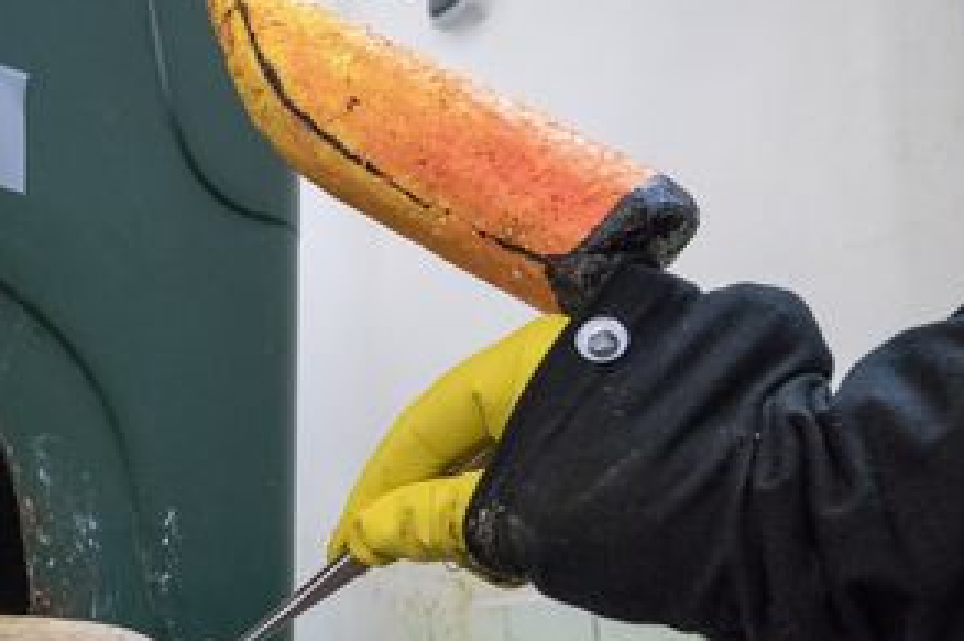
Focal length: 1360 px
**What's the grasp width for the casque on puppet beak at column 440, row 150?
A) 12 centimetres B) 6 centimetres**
B) 6 centimetres

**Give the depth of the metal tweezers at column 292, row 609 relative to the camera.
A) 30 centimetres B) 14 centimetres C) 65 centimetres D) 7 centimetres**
C) 65 centimetres

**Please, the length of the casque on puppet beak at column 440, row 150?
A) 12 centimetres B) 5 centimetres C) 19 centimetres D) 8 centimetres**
C) 19 centimetres

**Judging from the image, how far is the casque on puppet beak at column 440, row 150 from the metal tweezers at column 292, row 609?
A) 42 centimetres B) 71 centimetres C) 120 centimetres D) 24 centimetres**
D) 24 centimetres

